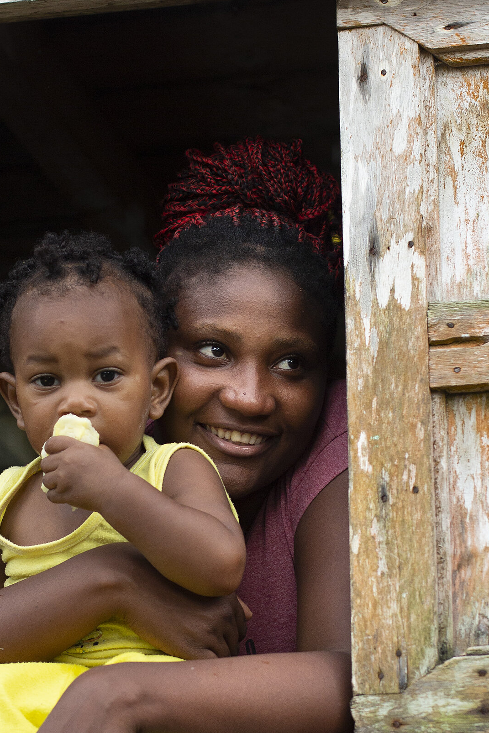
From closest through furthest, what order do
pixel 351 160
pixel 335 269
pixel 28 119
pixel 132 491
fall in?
pixel 132 491 → pixel 351 160 → pixel 335 269 → pixel 28 119

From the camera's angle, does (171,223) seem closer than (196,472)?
No

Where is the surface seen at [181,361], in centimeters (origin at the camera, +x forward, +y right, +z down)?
(338, -13, -1)

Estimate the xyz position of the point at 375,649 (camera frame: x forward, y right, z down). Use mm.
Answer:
(2817, 234, 507)

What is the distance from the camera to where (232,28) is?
4.57 metres

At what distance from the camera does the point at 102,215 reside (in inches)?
211

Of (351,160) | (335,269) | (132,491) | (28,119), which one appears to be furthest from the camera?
(28,119)

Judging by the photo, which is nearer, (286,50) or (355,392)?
(355,392)

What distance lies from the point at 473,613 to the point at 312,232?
3.96ft

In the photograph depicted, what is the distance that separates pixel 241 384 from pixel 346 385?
0.29m

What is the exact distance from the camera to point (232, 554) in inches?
106

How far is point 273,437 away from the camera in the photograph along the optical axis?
11.1ft

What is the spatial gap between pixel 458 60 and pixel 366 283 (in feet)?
1.63

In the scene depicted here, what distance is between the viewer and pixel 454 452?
295 cm

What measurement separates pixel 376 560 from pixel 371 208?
684 millimetres

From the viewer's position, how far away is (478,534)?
9.59ft

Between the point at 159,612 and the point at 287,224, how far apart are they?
1184 mm

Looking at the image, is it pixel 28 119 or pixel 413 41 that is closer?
pixel 413 41

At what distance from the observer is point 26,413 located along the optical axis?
306 centimetres

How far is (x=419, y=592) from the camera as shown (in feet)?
9.34

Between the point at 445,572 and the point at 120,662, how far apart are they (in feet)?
2.05

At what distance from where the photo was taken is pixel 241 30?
15.1 ft

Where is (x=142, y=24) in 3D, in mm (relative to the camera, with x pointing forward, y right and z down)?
(4564, -293, -974)
